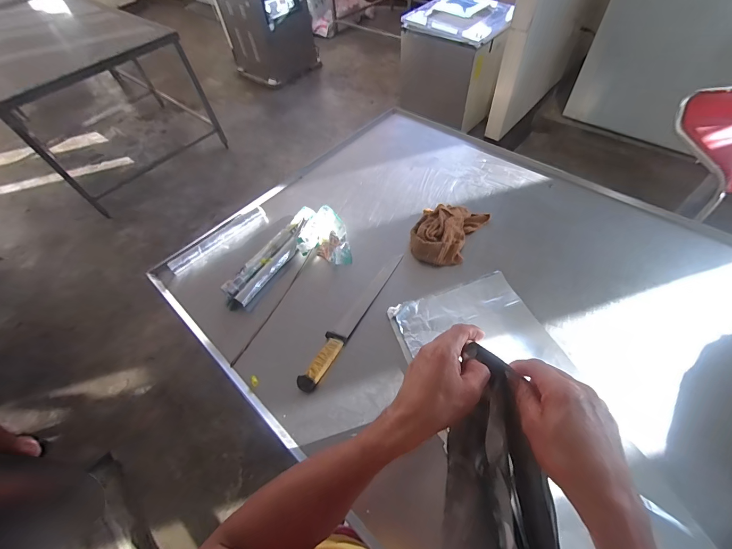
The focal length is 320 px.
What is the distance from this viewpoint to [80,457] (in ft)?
4.463

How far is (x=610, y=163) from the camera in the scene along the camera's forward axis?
206.6 cm

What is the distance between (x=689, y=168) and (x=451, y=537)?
99.51 inches

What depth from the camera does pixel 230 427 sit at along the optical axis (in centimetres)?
136.8

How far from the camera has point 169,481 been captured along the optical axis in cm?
127.0

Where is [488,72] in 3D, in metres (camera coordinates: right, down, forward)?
(0.766, -1.262, 2.021)

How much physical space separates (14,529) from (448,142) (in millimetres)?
2182

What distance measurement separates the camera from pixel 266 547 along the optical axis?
1.018 ft

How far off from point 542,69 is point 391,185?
1.800 m

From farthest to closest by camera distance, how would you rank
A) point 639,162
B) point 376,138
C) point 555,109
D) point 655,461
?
point 555,109 → point 639,162 → point 376,138 → point 655,461

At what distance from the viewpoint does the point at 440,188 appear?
3.352ft

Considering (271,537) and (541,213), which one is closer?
(271,537)

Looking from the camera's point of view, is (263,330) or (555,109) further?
(555,109)

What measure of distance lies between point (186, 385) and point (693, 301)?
5.731 feet

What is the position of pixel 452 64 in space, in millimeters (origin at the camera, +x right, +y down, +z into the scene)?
(603, -1459, 2244)

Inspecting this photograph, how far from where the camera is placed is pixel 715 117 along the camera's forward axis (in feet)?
3.776

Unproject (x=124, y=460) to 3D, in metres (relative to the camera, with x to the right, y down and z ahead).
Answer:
(-0.964, 0.743, 1.290)

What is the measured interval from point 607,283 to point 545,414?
2.142ft

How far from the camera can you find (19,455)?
48.61 inches

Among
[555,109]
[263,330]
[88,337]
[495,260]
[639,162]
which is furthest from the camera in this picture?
[555,109]

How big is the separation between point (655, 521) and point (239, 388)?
765mm

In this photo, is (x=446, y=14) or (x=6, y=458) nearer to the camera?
(x=6, y=458)

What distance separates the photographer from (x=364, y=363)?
0.727 meters
